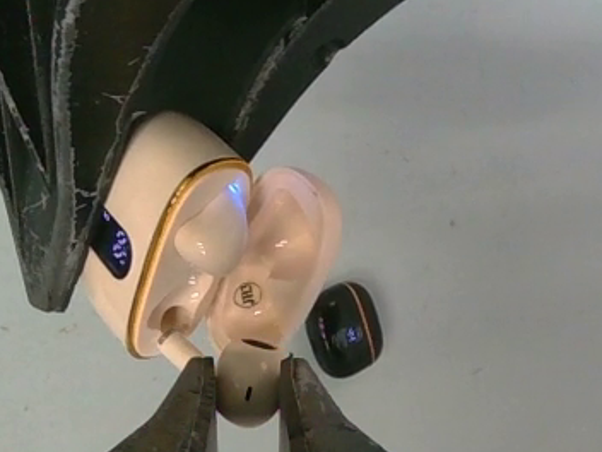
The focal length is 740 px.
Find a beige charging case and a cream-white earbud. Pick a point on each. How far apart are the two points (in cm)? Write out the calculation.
Beige charging case: pixel (153, 295), depth ≈ 15.0 cm
Cream-white earbud: pixel (212, 235), depth ≈ 14.2 cm
Difference in the image plane ≈ 1.7 cm
Depth difference = 15.0 - 14.2 = 0.8 cm
Distance = sqrt(difference in the image plane^2 + depth difference^2) = sqrt(1.7^2 + 0.8^2) = 1.9 cm
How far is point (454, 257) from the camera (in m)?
0.494
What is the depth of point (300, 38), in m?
0.138
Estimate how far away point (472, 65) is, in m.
0.495
